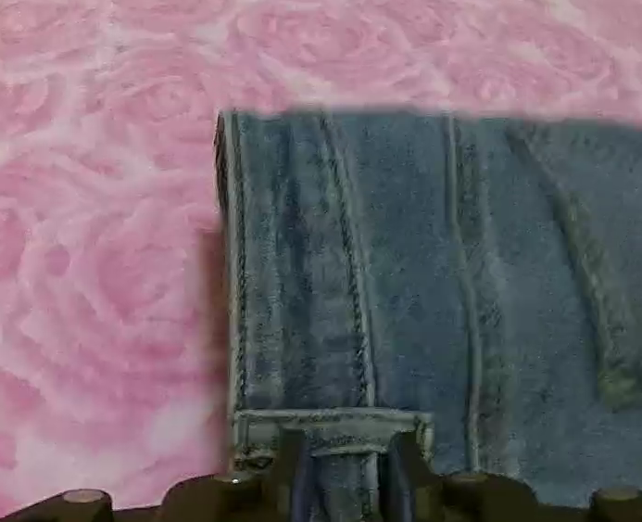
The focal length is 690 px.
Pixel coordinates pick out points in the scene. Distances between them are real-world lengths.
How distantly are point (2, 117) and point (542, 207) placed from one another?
274 mm

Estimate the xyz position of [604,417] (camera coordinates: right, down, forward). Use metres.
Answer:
(0.082, 0.045, 0.185)

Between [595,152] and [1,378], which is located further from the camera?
[595,152]

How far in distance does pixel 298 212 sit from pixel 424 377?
2.44 inches

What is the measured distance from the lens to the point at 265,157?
0.720ft

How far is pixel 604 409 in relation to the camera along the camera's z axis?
187mm

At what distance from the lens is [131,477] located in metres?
0.198

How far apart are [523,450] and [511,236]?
7.7cm

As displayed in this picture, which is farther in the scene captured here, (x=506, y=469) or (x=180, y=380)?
(x=180, y=380)

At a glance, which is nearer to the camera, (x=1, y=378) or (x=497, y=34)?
(x=1, y=378)

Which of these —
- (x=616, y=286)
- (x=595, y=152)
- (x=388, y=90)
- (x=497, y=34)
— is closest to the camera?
(x=616, y=286)

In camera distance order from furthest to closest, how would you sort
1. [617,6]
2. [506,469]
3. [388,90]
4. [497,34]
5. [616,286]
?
[617,6] → [497,34] → [388,90] → [616,286] → [506,469]

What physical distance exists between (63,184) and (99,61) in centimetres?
12.5

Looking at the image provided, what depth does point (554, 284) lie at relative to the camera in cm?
21.2

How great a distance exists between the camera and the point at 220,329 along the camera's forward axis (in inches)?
9.69

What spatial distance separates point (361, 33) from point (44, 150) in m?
0.238

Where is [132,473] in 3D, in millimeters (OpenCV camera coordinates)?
(-58, 64, 199)

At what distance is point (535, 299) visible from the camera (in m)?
0.206

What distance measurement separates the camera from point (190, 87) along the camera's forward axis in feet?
1.237

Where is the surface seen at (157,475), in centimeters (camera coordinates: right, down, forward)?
(-5.0, 6.5, 20.0)

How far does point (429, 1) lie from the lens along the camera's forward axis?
0.519 m

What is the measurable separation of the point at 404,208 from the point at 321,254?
0.038 m

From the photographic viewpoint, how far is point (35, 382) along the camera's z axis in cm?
21.9
